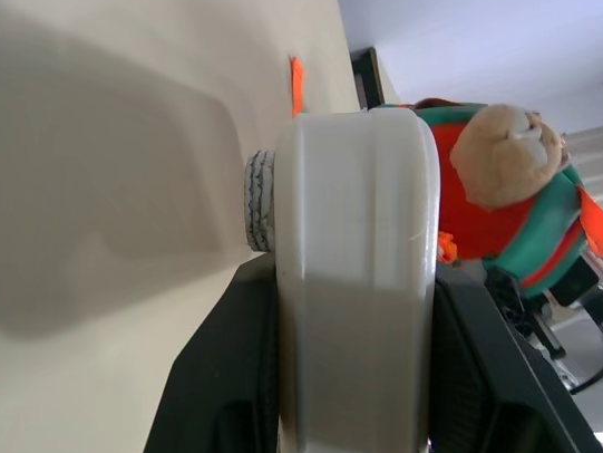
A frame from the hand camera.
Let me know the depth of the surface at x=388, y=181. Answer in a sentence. Along the camera's viewing axis, the surface at x=388, y=181 is 70 mm out.
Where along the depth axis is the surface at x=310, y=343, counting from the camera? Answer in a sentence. In camera coordinates, the surface at x=310, y=343 has a depth of 70 mm.
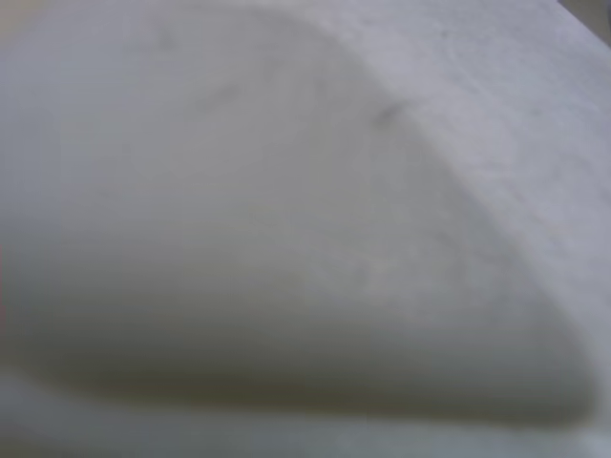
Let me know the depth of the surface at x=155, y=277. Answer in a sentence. Along the camera's viewing axis, the surface at x=155, y=277 is 169 mm out.
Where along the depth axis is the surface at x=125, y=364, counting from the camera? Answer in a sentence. In camera coordinates, the surface at x=125, y=364 has a depth of 151 mm.
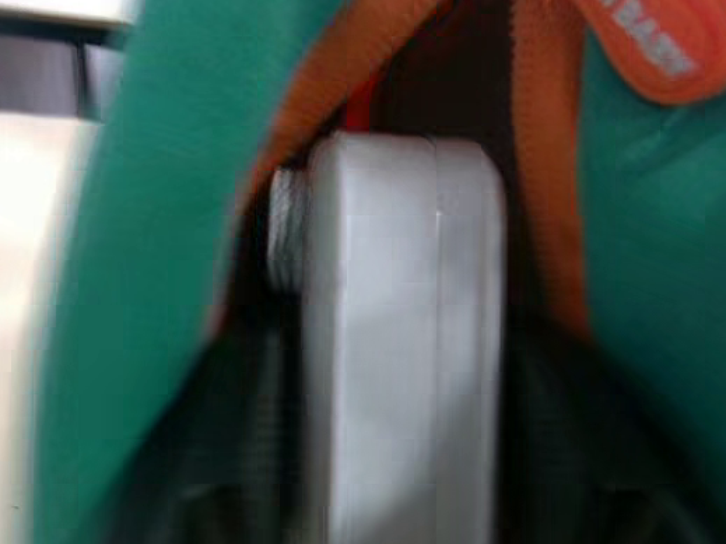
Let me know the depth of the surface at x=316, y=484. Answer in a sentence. Along the camera's viewing axis, the surface at x=316, y=484 is 72 mm out.
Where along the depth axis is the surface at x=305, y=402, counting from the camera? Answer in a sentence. In camera coordinates, the surface at x=305, y=402 has a depth of 75 mm.
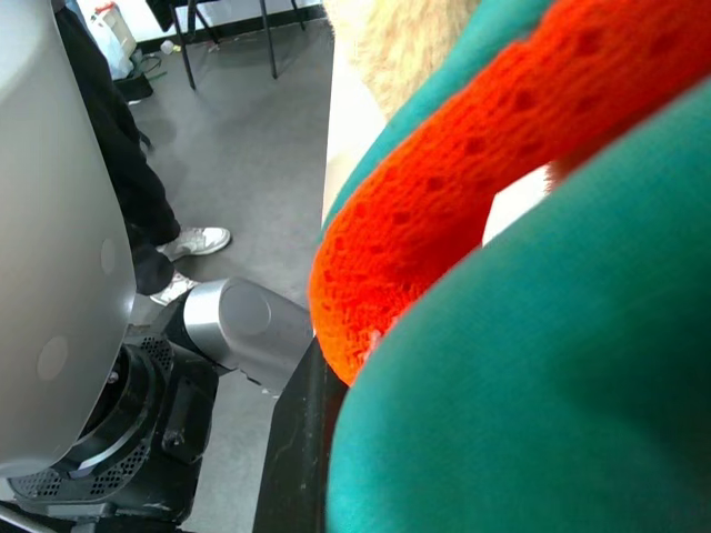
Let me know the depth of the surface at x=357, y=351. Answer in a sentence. Along the camera's viewing axis, the surface at x=357, y=351 is 65 mm out.
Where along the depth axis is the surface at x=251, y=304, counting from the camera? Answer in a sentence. In camera coordinates, the surface at x=251, y=304 has a depth of 366 mm.
